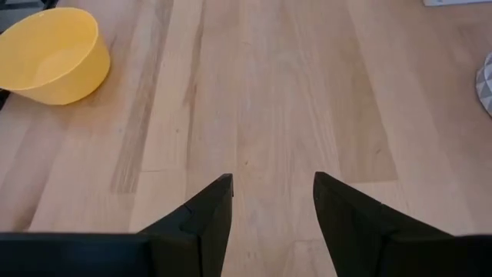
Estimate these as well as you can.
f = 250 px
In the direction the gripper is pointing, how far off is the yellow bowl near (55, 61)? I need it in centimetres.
That'd be 22.8 centimetres.

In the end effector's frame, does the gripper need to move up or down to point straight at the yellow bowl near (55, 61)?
It's up.

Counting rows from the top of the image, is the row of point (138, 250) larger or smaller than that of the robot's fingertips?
The row number is larger for point (138, 250).

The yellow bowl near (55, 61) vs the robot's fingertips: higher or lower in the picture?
The yellow bowl near (55, 61) is higher in the picture.

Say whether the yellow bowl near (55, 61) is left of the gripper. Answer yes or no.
Yes

